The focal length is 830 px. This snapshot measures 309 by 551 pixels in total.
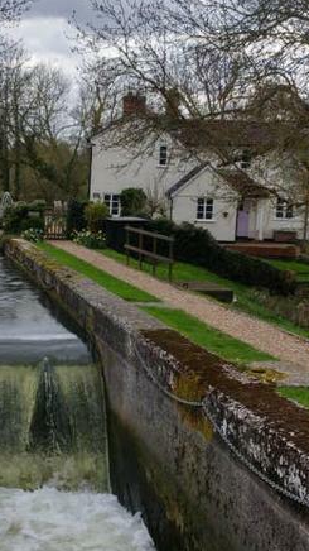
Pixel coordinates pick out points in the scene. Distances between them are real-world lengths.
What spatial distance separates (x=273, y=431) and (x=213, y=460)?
1132 millimetres

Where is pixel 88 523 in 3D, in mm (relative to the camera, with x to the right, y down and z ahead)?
(-633, 2403, 7912)

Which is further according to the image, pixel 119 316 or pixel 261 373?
pixel 119 316

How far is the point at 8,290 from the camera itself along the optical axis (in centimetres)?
1615

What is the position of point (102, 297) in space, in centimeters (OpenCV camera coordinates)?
(-74, 32, 1184)

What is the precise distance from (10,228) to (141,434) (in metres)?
20.4

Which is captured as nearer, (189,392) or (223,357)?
(189,392)

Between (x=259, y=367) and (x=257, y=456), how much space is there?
2.51 metres

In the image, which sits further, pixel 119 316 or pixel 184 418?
pixel 119 316

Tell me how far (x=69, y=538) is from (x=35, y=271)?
34.8 feet

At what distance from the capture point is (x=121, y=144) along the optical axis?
21.5m

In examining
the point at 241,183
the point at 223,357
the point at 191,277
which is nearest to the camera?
the point at 223,357

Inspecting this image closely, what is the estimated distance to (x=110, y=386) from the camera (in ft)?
31.0

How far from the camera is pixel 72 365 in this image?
9.76 meters

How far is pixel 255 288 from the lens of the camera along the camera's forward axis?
2443 cm

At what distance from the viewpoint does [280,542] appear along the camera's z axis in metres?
5.01

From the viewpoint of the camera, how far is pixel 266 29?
15113 mm

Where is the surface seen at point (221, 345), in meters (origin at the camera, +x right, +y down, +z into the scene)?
(0.73, 0.77, 9.14)

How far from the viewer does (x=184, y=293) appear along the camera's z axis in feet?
49.6

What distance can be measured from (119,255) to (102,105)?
18758 millimetres

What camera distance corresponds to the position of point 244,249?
34543 millimetres

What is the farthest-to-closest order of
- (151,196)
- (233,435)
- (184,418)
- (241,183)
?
(151,196) → (241,183) → (184,418) → (233,435)

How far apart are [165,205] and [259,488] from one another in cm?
3525
